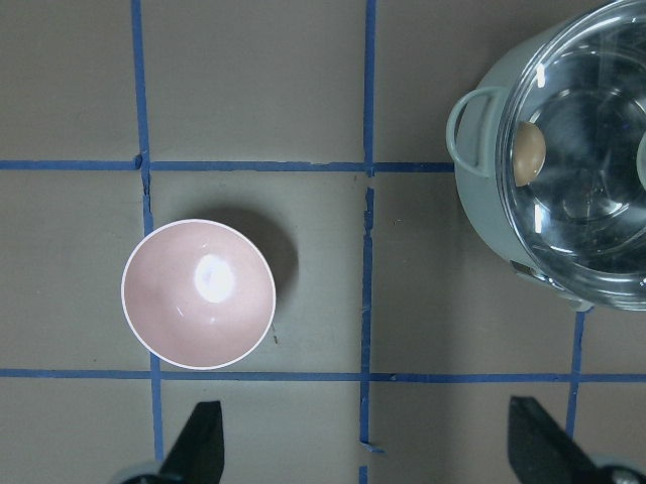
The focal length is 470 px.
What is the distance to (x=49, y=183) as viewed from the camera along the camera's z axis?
1.648ft

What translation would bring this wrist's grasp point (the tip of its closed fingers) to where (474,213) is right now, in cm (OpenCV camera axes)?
(12.8, -8.6, 28.2)

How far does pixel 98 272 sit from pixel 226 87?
0.247 metres

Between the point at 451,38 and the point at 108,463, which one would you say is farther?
the point at 108,463

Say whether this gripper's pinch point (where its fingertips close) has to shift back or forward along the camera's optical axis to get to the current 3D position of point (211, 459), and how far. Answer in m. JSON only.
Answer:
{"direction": "back", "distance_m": 0.028}

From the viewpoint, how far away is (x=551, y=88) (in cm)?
44.7

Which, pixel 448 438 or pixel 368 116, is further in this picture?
pixel 448 438

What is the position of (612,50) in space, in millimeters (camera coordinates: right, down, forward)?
(261, -176, 424)

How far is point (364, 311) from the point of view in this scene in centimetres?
52.3

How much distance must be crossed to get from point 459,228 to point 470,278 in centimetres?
5.8

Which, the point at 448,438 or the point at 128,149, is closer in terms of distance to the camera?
the point at 128,149

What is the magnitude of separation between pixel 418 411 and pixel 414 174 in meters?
0.272

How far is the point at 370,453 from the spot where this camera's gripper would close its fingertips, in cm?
43.6

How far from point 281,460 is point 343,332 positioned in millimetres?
175

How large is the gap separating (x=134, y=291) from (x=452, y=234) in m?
0.334

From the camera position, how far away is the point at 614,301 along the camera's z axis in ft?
1.272

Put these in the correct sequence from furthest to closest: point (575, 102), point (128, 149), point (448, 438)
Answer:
point (448, 438) → point (128, 149) → point (575, 102)

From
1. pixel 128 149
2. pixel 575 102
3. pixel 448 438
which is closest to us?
pixel 575 102

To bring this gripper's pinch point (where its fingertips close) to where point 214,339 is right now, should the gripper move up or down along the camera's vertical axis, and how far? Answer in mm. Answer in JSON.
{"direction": "down", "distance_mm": 43}

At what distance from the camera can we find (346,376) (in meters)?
0.536

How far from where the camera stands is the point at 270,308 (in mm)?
456

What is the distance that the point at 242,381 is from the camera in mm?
538

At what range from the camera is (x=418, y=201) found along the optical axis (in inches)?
19.81

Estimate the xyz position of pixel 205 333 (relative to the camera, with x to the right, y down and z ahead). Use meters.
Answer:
(-0.128, 0.096, 0.500)

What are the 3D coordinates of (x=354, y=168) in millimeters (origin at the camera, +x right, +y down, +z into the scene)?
(31, -80, 499)

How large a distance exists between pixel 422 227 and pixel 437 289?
7.2cm

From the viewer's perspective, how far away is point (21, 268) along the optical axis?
517 millimetres
